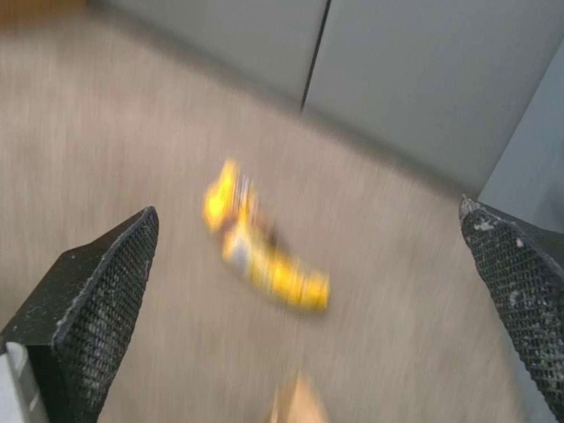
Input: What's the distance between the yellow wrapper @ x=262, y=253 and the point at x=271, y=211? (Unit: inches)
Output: 4.1 in
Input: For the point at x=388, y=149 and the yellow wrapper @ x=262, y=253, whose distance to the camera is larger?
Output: the point at x=388, y=149
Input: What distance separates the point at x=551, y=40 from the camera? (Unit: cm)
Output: 59.4 cm
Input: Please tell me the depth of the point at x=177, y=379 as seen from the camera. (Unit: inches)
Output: 13.7 in
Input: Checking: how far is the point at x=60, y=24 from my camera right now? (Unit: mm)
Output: 763 mm
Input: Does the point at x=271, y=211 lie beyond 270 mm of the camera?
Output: yes
